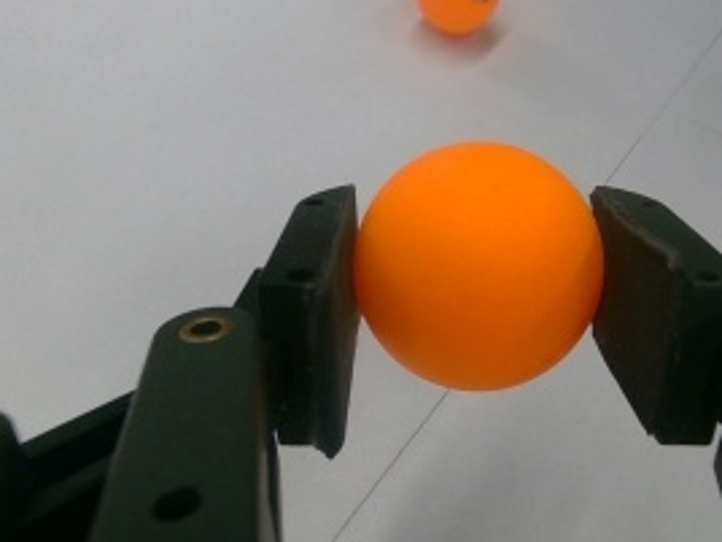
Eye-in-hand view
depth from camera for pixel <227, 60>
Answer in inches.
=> 10.8
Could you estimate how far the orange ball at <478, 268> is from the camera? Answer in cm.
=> 7.8
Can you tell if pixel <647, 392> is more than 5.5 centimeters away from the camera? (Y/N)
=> Y
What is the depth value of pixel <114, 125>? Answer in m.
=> 0.252
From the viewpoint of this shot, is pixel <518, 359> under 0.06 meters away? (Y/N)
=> N
